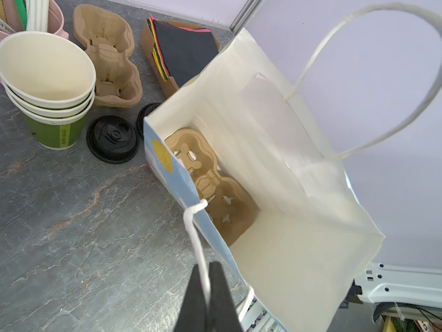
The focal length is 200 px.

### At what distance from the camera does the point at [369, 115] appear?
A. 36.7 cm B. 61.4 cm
B.

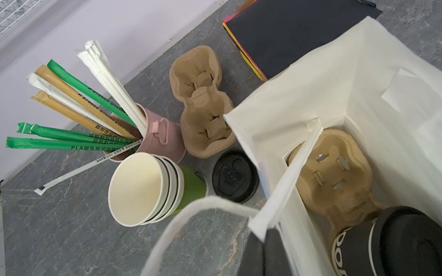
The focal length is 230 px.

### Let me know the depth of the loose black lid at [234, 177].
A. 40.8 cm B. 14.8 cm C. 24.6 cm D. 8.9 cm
A.

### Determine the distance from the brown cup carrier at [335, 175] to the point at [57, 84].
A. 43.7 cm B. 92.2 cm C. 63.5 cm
A.

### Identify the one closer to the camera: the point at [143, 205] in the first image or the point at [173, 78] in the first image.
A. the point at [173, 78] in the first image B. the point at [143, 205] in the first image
B.

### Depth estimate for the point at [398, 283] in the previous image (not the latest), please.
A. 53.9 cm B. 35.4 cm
B.

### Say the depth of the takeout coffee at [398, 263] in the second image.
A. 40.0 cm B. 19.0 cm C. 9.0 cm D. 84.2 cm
B.

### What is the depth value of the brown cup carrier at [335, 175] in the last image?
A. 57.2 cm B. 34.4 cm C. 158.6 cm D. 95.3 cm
B.

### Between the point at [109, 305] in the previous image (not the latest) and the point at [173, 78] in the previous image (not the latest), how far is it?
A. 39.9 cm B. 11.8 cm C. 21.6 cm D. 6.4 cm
A.

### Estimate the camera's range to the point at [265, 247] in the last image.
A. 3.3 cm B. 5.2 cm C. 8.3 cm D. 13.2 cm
C.

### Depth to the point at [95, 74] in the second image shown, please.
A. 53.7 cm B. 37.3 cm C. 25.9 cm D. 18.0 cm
B.

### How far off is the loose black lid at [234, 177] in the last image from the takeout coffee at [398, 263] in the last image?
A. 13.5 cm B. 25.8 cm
B.

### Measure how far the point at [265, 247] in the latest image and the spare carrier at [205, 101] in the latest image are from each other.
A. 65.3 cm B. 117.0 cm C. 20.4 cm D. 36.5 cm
D.

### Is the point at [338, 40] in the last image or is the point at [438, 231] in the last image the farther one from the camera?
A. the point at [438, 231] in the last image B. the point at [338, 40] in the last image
A.

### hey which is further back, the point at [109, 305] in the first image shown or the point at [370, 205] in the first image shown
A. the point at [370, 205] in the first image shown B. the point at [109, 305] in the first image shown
A.

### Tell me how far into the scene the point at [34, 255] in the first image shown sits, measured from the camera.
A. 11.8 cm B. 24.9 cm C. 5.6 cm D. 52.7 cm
B.

